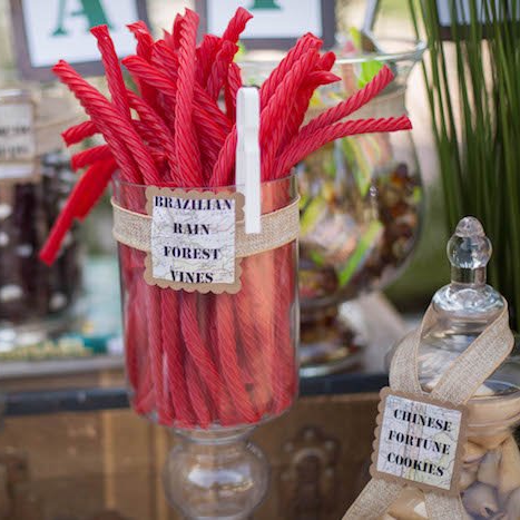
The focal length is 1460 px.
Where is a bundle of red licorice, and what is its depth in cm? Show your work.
Pixel: (200, 151)
Edge pixels: (190, 11), (207, 425)
Size in pixels = √((207 − 190)² + (425 − 11)²) = 414 px
Actual size ≈ 22.6 cm
Depth = focal length × actual size ÷ size in pixels = 1460 × 22.6 ÷ 414 = 79.7 cm
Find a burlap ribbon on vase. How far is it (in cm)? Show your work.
Pixel: (244, 242)
Edge pixels: (113, 228), (297, 231)
Size in pixels = √((297 − 113)² + (231 − 228)²) = 184 px
Actual size ≈ 10.0 cm
Depth = focal length × actual size ÷ size in pixels = 1460 × 10.0 ÷ 184 = 79.3 cm
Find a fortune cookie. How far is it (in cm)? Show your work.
Pixel: (511, 469)
Edge pixels: (503, 500), (512, 438)
Size in pixels = √((512 − 503)² + (500 − 438)²) = 63 px
Actual size ≈ 3.4 cm
Depth = focal length × actual size ÷ size in pixels = 1460 × 3.4 ÷ 63 = 78.8 cm
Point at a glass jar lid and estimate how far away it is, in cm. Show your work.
Pixel: (468, 324)
Edge pixels: (457, 226), (490, 415)
Size in pixels = √((490 − 457)² + (415 − 226)²) = 192 px
Actual size ≈ 10.3 cm
Depth = focal length × actual size ÷ size in pixels = 1460 × 10.3 ÷ 192 = 78.3 cm
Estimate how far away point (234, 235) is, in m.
0.771
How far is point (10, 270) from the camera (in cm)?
103.5
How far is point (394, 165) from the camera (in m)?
0.951
